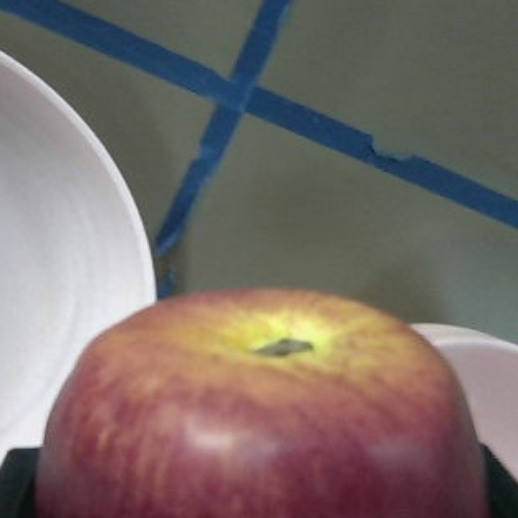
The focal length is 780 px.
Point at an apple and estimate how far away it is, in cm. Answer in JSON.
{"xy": [262, 498], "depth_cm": 10.7}
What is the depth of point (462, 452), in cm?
12.2
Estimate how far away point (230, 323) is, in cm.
13.3
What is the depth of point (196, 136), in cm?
27.2
